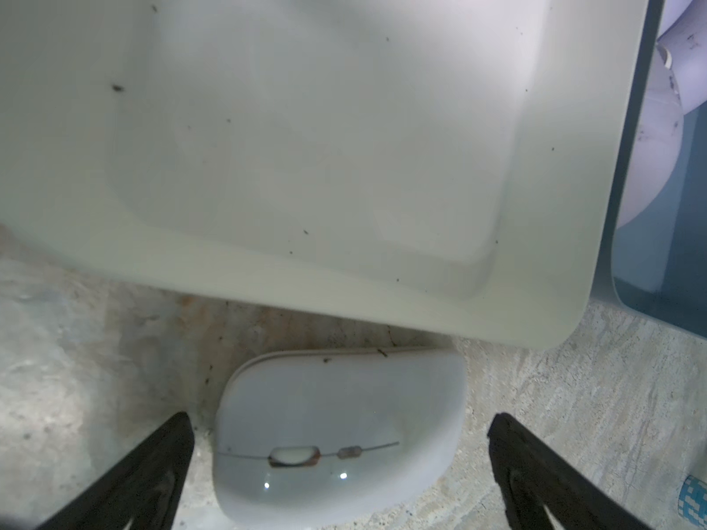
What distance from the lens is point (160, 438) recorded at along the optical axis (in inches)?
3.13

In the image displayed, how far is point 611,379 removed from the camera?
0.243 metres

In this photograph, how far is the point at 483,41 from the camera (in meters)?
0.146

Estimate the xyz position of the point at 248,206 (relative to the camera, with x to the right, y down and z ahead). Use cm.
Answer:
(-3.7, -1.9, 10.4)

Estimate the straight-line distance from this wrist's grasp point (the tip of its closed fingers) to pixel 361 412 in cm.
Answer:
1.4

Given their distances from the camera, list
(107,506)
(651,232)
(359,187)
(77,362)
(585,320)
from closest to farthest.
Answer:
(107,506)
(77,362)
(359,187)
(585,320)
(651,232)

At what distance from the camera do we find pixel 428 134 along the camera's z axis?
13.7cm

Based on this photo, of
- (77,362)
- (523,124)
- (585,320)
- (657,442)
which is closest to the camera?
(77,362)

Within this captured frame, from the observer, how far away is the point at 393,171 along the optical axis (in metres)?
0.130

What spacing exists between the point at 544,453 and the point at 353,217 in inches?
3.59

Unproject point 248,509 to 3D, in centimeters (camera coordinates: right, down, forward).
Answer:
(-3.5, 7.5, 9.6)

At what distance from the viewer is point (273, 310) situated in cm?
11.1

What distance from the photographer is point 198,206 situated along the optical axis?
0.315 feet

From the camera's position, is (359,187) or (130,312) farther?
(359,187)

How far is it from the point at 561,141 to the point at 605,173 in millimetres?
23

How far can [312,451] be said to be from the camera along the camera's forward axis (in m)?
0.099

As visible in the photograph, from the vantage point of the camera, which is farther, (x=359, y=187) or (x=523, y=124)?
(x=523, y=124)

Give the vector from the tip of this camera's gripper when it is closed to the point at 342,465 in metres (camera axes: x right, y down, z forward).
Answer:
(0.001, 0.016, 0.010)

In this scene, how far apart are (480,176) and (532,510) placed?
12.6 cm

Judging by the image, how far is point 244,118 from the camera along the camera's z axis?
100mm

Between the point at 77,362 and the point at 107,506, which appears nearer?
the point at 107,506

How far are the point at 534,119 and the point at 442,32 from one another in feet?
0.192

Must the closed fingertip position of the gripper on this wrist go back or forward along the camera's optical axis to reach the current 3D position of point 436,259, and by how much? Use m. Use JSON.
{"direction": "forward", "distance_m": 0.050}

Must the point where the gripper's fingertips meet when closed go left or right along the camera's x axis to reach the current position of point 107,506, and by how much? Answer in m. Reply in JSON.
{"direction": "left", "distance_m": 0.047}

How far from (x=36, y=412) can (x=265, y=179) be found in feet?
0.311

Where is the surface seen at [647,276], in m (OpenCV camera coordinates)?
(0.227, 0.008, 0.247)

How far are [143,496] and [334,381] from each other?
58 millimetres
